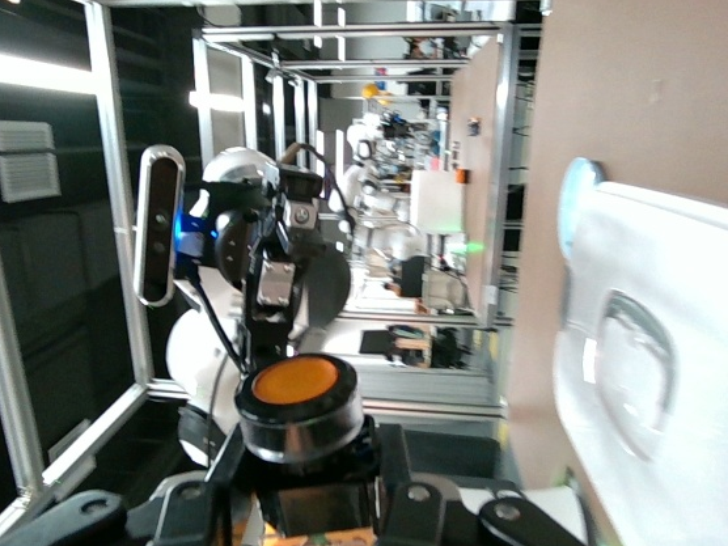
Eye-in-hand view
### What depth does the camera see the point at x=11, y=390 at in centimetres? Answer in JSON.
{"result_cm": 108.1}

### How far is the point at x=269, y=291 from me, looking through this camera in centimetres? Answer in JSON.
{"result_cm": 36.1}

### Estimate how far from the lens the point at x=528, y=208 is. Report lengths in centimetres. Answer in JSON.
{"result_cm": 135.3}

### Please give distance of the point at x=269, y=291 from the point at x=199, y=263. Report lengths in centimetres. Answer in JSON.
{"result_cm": 6.2}

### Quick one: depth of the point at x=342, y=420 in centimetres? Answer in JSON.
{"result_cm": 12.8}

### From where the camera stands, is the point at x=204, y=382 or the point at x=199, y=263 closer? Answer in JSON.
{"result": "point at x=199, y=263"}

